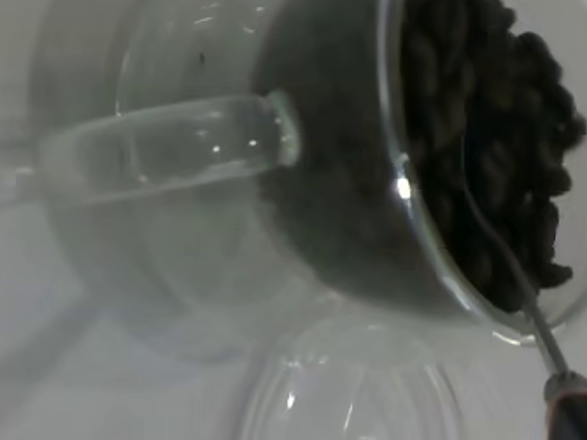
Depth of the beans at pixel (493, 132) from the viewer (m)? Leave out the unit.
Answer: 0.215
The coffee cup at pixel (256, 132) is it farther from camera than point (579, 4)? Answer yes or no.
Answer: no
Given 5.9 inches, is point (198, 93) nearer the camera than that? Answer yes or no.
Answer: no
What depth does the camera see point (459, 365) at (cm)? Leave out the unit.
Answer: 32.9
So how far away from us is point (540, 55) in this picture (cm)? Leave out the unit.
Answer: 23.1
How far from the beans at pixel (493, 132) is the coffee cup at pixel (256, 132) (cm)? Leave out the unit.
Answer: 5.8
